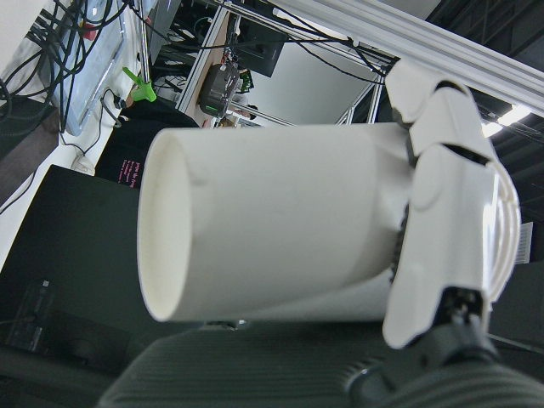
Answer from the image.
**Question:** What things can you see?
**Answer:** White cup, robot fingers, black cables, green clip, metal frame, ceiling lights

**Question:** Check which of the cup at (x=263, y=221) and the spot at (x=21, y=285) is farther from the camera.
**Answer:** spot at (x=21, y=285)

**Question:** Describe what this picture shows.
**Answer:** A robot hand with white fingers holds a white cup on its side in a cluttered workspace with cables and metal framing.

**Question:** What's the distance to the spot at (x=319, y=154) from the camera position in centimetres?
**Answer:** 11.0

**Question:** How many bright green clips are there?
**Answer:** One

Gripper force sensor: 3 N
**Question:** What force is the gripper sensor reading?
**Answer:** The gripper force sensor reads 3 N.

